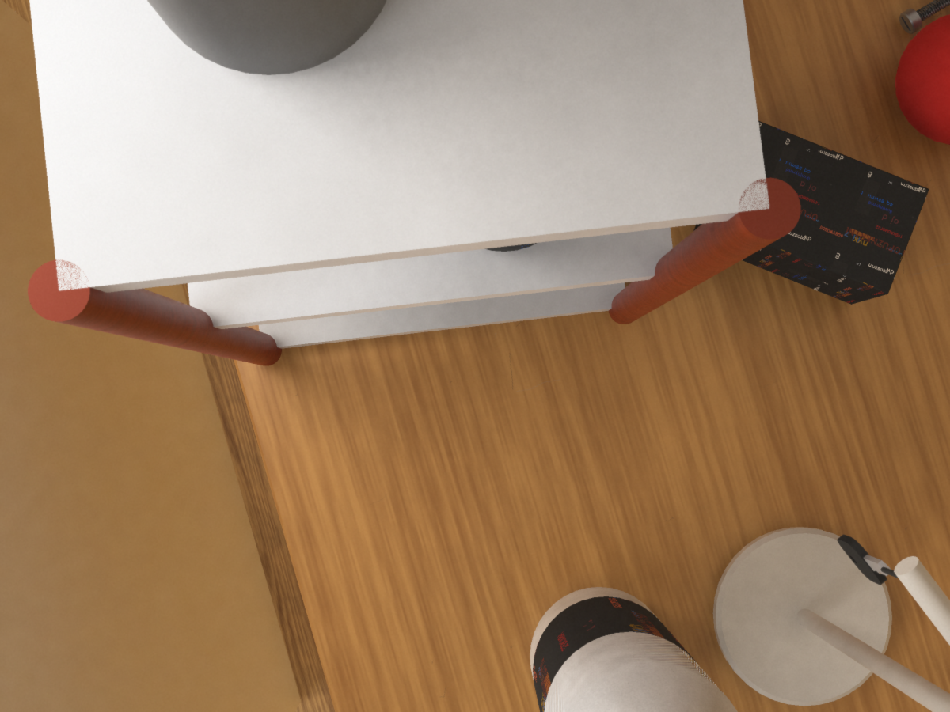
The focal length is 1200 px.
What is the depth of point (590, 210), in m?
0.388
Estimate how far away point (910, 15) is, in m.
0.765
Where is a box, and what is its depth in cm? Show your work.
Pixel: (838, 219)
Opposite edges: (794, 280), (844, 155)
Size in the image = sqrt((844 - 794)**2 + (280 - 155)**2) = 135 px
Real size ~ 8.6 cm
Depth = focal length * real size / size in the image = 1200 * 8.6 / 135 = 76.4 cm
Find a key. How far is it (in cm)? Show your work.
Pixel: (864, 559)
Opposite edges: (837, 540), (886, 578)
Size in the image = sqrt((886 - 837)**2 + (578 - 540)**2) = 62 px
Real size ~ 2.4 cm
Depth = focal length * real size / size in the image = 1200 * 2.4 / 62 = 46.5 cm
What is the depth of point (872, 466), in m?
0.766
